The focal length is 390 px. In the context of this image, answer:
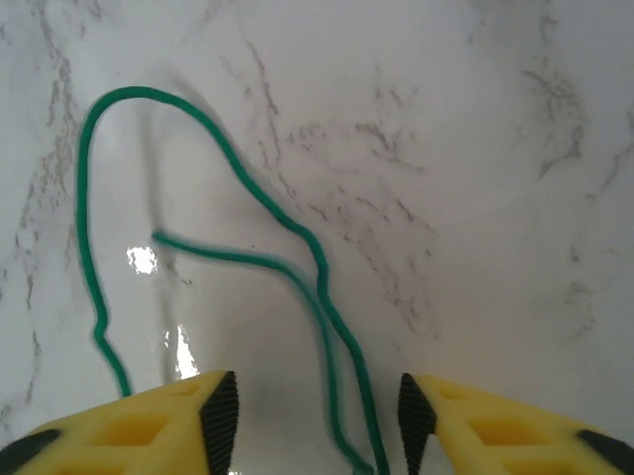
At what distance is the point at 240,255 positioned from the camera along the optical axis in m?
0.10

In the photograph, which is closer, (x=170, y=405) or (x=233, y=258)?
(x=170, y=405)

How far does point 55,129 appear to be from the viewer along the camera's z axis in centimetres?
10.7

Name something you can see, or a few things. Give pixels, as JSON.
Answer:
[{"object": "loose cable", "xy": [81, 197]}]

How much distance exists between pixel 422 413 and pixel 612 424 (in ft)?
0.17

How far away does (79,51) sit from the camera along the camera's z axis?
107mm

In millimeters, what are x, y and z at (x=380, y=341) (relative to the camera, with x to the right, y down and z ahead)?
(16, 25, 95)

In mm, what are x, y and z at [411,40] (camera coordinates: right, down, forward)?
(23, -50, 96)

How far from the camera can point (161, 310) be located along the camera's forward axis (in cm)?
10.2

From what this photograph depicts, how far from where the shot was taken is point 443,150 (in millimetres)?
94

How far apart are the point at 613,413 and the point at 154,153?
0.421ft

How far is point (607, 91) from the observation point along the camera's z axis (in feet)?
0.30

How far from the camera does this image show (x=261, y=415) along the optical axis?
9.9 centimetres

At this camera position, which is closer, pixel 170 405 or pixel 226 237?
pixel 170 405

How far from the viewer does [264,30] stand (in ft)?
0.33

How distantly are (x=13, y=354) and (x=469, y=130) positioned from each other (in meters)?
0.14
